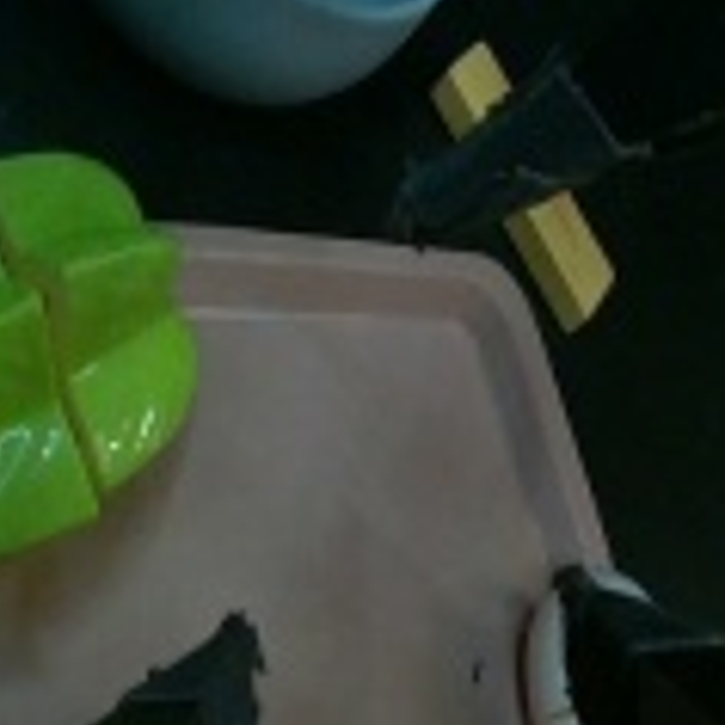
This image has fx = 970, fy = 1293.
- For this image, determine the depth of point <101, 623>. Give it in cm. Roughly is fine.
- 21 centimetres, roughly.
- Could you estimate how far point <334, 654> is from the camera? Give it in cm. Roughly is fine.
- Approximately 24 centimetres.
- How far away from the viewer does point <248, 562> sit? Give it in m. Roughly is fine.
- Roughly 0.24 metres from the viewpoint.
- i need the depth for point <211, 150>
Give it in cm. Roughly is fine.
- Estimated at 28 centimetres.
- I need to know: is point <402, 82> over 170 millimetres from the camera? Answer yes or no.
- yes
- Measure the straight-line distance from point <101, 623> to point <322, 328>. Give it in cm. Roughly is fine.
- I get 10 centimetres.
